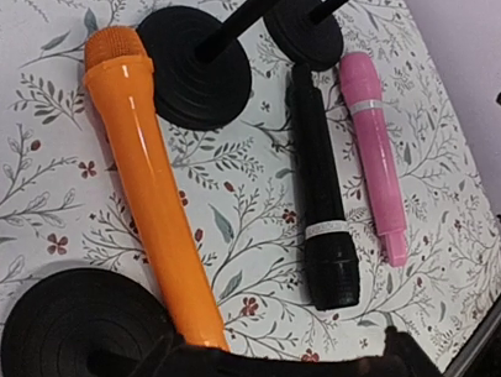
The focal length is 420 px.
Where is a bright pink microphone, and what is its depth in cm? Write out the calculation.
Position in the image: (360, 84)
Edges: (352, 54), (404, 262)
Size in the image = √((404 − 352)² + (262 − 54)²) = 214 px
Real size ≈ 22.8 cm
Depth = focal length × real size / size in the image = 420 × 22.8 / 214 = 44.7 cm
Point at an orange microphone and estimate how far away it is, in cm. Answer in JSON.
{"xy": [119, 67], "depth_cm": 25.0}
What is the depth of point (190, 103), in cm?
31.1
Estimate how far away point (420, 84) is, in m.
0.62
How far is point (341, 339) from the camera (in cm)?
34.2
